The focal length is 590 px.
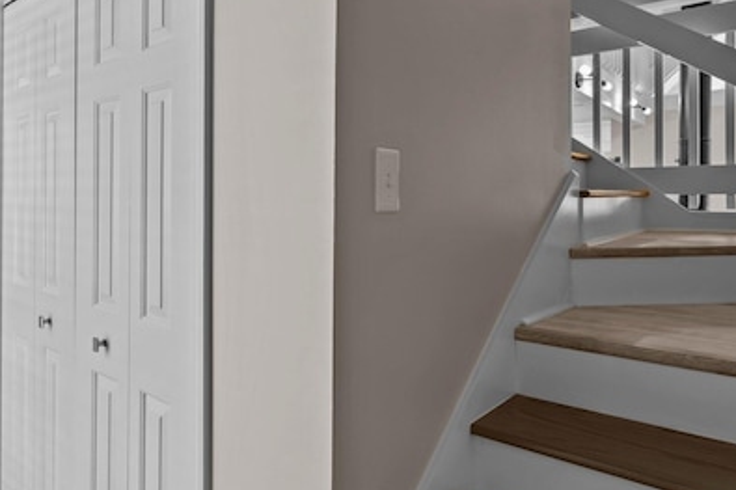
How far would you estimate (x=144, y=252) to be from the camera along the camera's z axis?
1.50 m

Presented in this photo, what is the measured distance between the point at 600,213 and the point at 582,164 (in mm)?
420

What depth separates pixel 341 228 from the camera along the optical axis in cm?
102

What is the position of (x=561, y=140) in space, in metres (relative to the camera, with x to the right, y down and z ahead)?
(0.60, -0.33, 1.88)

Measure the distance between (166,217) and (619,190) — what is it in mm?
1857

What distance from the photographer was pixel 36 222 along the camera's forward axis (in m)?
1.95

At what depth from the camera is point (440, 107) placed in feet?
4.11

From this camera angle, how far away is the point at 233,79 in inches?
46.8

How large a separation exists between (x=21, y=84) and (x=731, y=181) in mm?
2802

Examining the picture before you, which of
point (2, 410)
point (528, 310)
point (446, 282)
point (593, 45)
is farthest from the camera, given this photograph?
point (593, 45)

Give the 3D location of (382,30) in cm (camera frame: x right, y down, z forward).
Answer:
(3, -40, 108)

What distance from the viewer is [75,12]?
1706 mm

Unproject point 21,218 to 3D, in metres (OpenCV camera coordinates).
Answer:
(-1.25, -0.09, 2.03)

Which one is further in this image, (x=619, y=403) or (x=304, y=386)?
(x=619, y=403)

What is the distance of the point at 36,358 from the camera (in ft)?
6.48

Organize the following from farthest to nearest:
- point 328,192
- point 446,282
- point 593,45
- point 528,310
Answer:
point 593,45
point 528,310
point 446,282
point 328,192

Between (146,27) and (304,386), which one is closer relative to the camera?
(304,386)

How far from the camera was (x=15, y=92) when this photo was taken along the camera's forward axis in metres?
2.04

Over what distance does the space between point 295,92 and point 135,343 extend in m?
0.87

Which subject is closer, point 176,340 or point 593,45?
point 176,340

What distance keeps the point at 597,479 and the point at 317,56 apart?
3.23ft

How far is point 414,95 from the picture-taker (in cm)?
117

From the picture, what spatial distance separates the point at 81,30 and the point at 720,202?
433 centimetres
